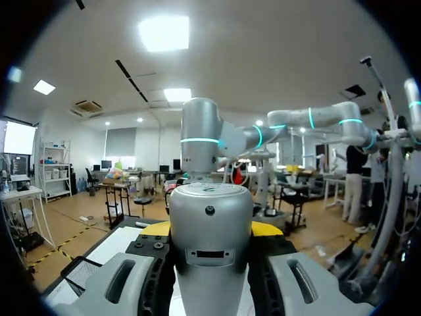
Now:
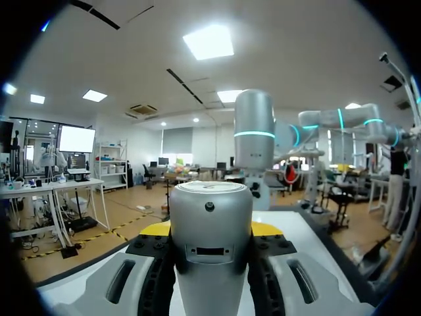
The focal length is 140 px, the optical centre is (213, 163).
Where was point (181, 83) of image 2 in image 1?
[128, 77]
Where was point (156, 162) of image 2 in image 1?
[100, 166]
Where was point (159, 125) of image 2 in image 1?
[103, 124]
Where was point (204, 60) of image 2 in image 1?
[155, 52]
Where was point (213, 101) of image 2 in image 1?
[158, 100]
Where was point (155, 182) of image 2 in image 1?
[98, 188]
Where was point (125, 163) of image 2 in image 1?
[68, 167]
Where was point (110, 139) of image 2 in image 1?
[54, 140]
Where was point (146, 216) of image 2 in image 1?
[89, 228]
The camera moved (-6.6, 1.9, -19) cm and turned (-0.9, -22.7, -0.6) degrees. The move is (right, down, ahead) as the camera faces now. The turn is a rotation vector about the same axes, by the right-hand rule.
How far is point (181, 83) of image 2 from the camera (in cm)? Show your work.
Match in image 1: (128, 77)
Lens distortion: too large to triangulate
Depth ≈ 250.3 cm
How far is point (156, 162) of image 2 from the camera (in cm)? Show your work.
Match in image 1: (100, 166)
Lens distortion: too large to triangulate
Depth ≈ 572.4 cm
